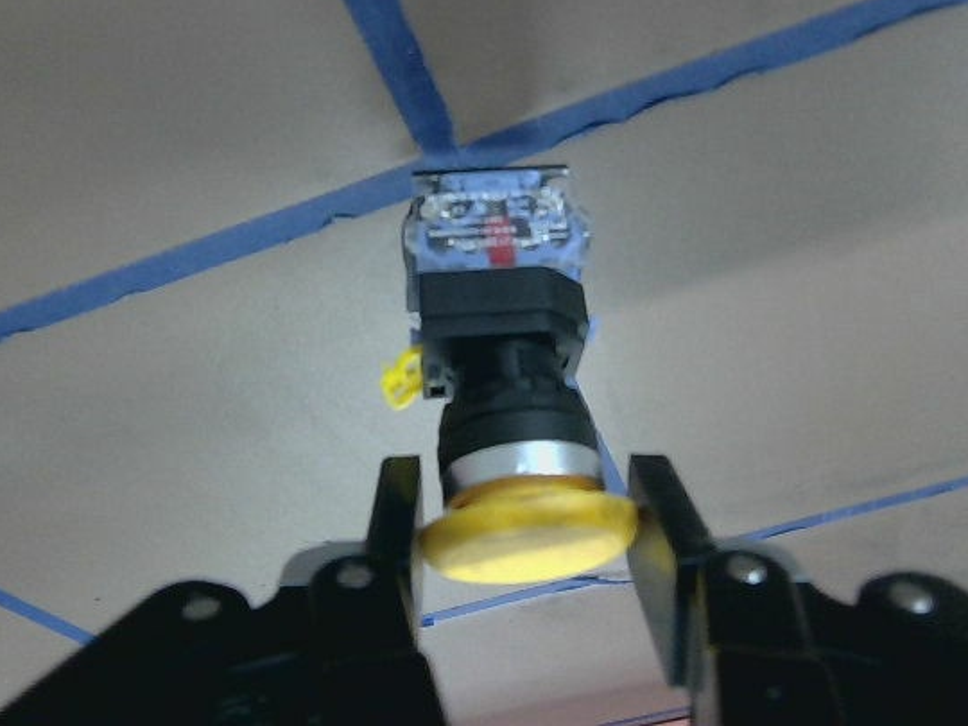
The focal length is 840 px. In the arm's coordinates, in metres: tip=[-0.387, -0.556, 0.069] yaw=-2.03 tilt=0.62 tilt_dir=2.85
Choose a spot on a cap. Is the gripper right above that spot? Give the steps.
Cap: at (526, 535)
Where the gripper would land: (526, 496)
Error right in the image ≈ -0.003 m
Error up in the image ≈ 0.024 m, after correcting for the viewing angle (in raw pixels, the point is below the landing spot)
Image right, in the arm's axes = (cos(yaw), sin(yaw)) = (cos(-2.03), sin(-2.03)) = (-0.443, -0.896)
Image up, in the arm's axes = (-sin(yaw), cos(yaw)) = (0.896, -0.443)
Move = error right * image right + error up * image up = -0.003 * (-0.443, -0.896) + 0.024 * (0.896, -0.443) = (0.023, -0.008) m
Goal = tip + move = (-0.387, -0.556) + (0.023, -0.008) = (-0.364, -0.564) m
Length of the move = sqrt(0.023^2 + (-0.008)^2) = 0.024 m
Lined up (within 0.02 m)? 0.024 >= 0.02, so no
